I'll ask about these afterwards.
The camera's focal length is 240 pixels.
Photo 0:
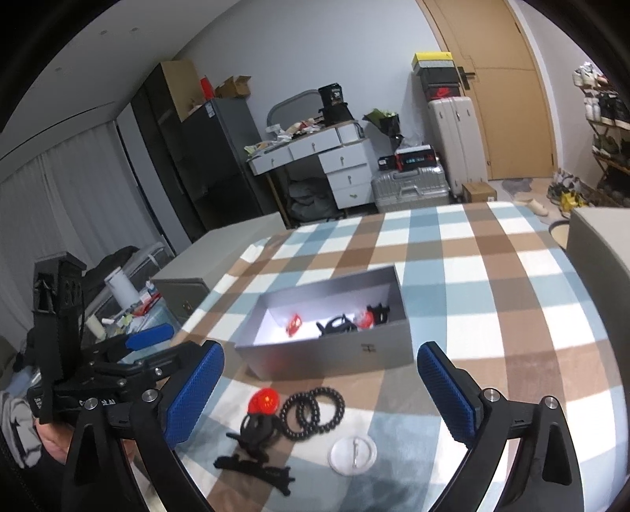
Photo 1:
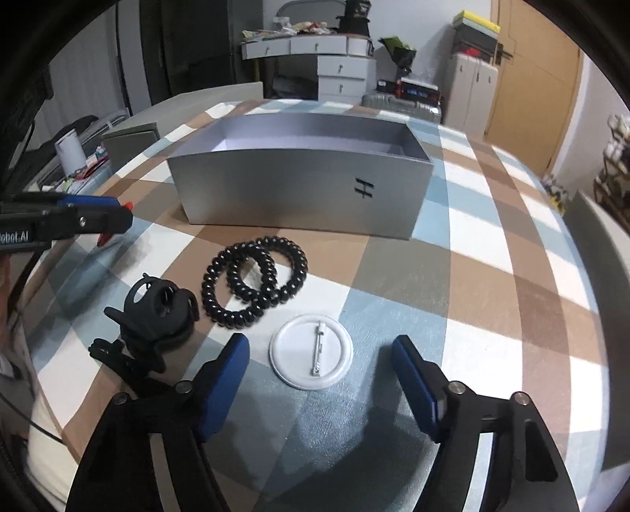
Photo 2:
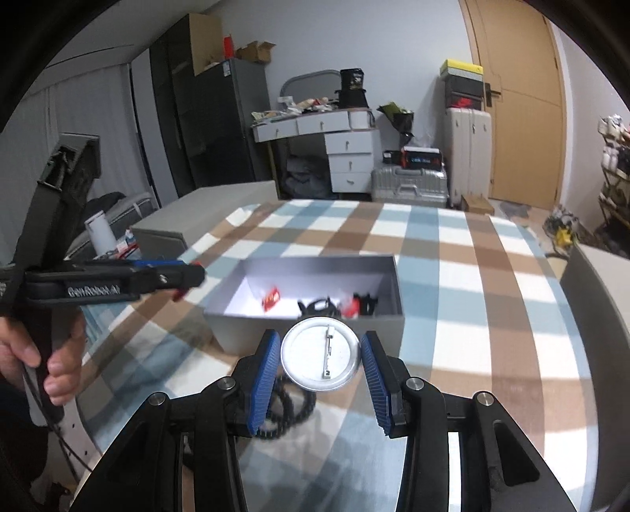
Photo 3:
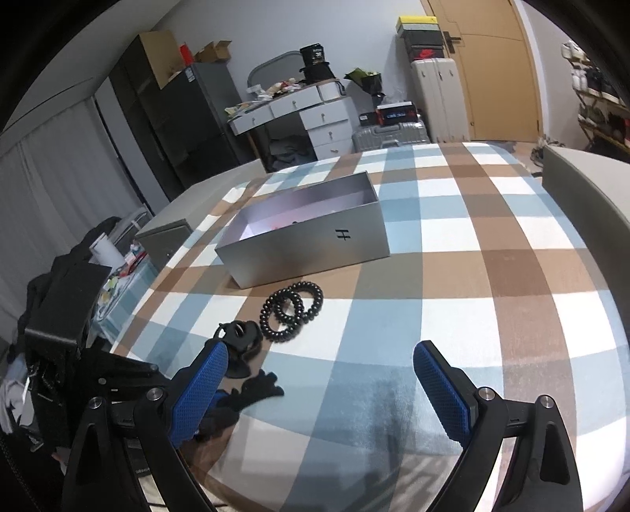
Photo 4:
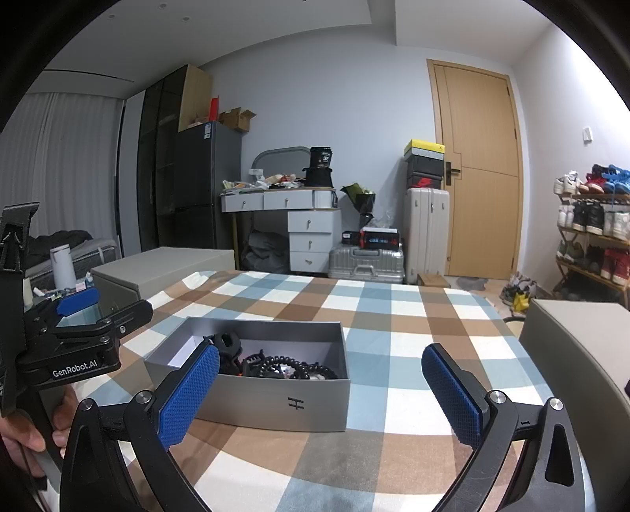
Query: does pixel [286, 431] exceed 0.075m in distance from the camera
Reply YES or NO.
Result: YES
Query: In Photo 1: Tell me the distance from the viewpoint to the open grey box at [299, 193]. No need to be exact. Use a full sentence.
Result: Relative to the camera, the open grey box at [299, 193] sits at a depth of 0.15m.
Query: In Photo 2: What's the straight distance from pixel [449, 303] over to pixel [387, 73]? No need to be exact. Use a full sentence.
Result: The segment joining pixel [449, 303] and pixel [387, 73] has a length of 2.06m.
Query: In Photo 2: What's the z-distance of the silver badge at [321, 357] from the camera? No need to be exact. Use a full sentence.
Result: The camera sees the silver badge at [321, 357] at a depth of 0.12m.
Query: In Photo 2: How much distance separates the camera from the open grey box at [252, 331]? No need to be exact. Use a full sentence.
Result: From where the picture was taken, the open grey box at [252, 331] is about 0.21m away.
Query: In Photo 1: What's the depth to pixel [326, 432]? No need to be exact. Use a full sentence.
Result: The distance between the lens and pixel [326, 432] is 0.10m.
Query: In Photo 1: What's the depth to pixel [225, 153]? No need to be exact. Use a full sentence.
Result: Pixel [225, 153] appears at a camera distance of 0.13m.
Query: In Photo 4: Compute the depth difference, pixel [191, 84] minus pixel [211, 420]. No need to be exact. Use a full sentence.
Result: Relative to the camera, pixel [191, 84] is deeper than pixel [211, 420] by 1.54m.
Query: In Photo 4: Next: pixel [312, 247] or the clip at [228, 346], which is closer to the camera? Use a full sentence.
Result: Comparing how far pixel [312, 247] and the clip at [228, 346] are from the camera, the nearer is the clip at [228, 346].
